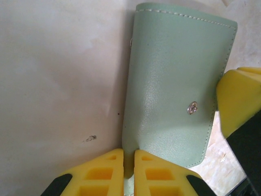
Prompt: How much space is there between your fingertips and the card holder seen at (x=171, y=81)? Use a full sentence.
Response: The separation between the fingertips and the card holder seen at (x=171, y=81) measures 5.0cm.

